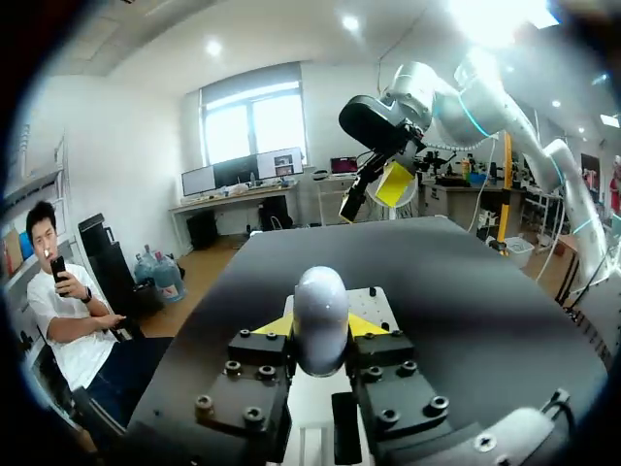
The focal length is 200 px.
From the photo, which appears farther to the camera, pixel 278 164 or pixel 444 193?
pixel 278 164

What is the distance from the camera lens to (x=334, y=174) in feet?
7.621

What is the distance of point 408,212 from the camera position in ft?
6.187

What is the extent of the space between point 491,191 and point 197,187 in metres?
3.432

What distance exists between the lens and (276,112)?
2.499m

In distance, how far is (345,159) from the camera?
240.5 cm

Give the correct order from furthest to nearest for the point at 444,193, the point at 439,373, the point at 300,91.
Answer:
the point at 300,91 → the point at 444,193 → the point at 439,373

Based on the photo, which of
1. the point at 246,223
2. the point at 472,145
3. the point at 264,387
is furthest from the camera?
the point at 246,223

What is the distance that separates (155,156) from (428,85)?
301.2 centimetres

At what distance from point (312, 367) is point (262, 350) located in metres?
0.028

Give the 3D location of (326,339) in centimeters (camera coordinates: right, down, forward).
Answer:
(0.3, 4.2, 7.7)

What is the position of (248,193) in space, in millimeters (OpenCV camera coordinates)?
(-763, -472, 2074)

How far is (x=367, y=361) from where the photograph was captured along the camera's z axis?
0.068 m

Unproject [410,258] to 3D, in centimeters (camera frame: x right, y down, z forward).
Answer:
(19.6, 4.6, 40.8)

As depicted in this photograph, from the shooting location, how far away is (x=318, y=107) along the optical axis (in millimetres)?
2359

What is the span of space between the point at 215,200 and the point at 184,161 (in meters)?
1.254

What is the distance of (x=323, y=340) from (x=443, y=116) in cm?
39.5

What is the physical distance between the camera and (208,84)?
213.3 centimetres

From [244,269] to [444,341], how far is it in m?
0.426

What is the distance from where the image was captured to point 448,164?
2.161 meters

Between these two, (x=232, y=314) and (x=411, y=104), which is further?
(x=232, y=314)

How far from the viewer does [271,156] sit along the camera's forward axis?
2410 millimetres
